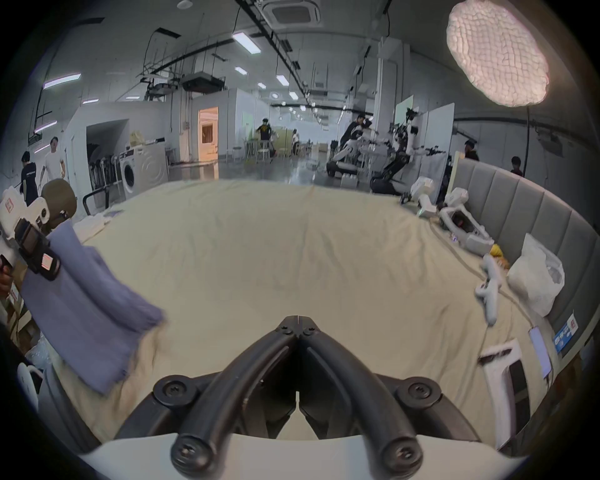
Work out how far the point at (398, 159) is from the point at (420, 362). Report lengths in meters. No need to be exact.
It comes to 2.68 m.
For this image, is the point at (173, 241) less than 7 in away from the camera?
no
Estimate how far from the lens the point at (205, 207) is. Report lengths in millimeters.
606 mm.
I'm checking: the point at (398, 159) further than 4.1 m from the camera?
no
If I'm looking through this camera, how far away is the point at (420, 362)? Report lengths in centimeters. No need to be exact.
The depth is 18 cm.
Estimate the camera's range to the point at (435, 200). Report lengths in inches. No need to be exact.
Its depth is about 82 in.
